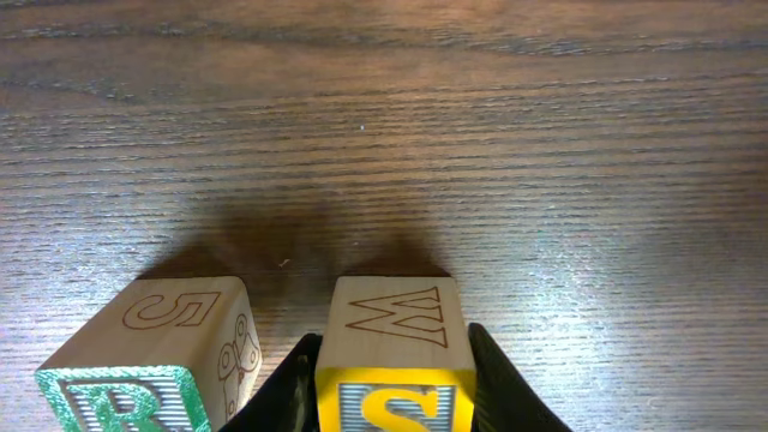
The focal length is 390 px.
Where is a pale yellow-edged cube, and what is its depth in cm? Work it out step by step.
Pixel: (396, 379)
Opposite edges: (319, 354), (472, 354)
Size in pixels = 472 - 319 = 153 px
Actual size ≈ 3.0 cm
Distance = focal length * actual size / size in pixels = 390 * 3.0 / 153 = 7.6 cm
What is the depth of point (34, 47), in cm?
7.9
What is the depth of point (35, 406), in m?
0.12
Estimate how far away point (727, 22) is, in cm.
7.7
